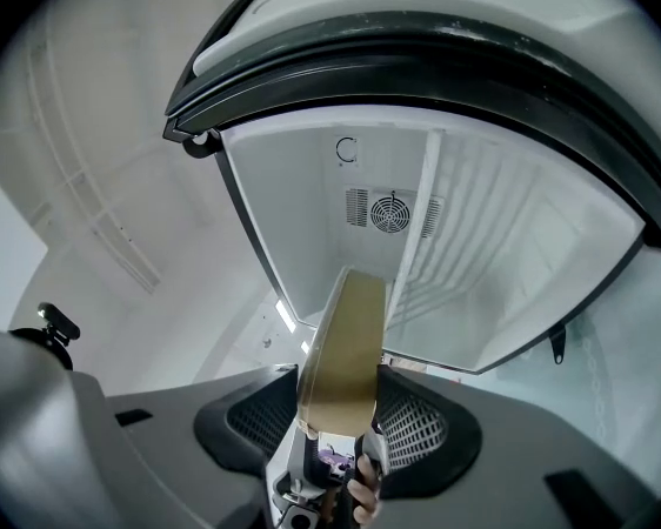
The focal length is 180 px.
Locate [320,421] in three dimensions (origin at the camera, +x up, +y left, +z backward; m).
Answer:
(-0.105, 0.008, -0.094)

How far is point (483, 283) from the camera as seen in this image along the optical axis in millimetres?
322

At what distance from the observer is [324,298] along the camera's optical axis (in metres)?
0.42

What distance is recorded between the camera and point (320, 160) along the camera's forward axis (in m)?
0.31

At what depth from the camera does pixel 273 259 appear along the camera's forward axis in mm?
262

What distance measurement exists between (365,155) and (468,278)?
36.0 cm

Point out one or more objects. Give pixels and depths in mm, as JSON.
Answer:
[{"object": "round fan vent", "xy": [389, 213], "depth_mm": 341}, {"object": "container", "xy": [345, 347], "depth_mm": 106}]

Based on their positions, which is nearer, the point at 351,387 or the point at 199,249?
the point at 351,387

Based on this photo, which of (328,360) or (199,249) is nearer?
(328,360)

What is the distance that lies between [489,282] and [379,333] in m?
0.36

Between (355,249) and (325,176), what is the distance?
0.19 metres

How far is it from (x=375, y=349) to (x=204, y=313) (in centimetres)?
208.7

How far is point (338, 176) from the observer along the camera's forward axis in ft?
1.11

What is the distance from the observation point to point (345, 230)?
16.77 inches

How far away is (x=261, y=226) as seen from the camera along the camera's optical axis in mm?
225

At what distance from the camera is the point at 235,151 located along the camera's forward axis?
0.16 meters

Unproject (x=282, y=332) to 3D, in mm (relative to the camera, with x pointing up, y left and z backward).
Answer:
(-1331, 954, -3310)

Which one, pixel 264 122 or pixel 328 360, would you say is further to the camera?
pixel 264 122
